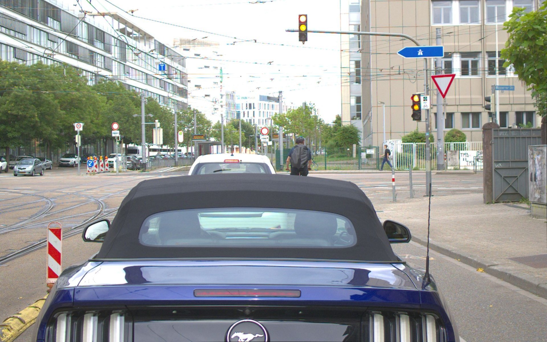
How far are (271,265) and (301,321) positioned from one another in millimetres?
687

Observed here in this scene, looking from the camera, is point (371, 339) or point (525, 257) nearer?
point (371, 339)

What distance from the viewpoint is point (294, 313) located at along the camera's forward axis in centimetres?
361

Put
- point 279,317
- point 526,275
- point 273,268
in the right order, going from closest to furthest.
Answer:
1. point 279,317
2. point 273,268
3. point 526,275

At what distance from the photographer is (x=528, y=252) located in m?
13.7

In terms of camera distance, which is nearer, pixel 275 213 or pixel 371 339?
pixel 371 339

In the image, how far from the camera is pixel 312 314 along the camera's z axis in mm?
3551

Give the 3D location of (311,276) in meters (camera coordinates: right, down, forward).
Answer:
(0.17, 0.45, 4.07)

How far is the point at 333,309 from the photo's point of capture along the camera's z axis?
3589mm

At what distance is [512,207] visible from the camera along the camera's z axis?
22.6 metres

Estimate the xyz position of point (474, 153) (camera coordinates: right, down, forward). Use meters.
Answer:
(14.30, -0.97, 68.76)

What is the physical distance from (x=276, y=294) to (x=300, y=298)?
117 millimetres

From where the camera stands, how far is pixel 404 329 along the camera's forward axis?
3742 mm

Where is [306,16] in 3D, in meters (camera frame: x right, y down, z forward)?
(1.05, -4.49, 29.22)

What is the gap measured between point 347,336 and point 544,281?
7.80 meters

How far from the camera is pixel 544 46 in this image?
2591 cm

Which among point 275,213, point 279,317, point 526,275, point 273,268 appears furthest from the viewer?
point 526,275

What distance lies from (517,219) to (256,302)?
642 inches

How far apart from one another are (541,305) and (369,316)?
682 centimetres

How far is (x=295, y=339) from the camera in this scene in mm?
3538

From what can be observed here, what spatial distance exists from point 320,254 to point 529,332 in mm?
4443

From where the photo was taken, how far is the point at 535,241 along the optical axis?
1504cm

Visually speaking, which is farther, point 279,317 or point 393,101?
point 393,101
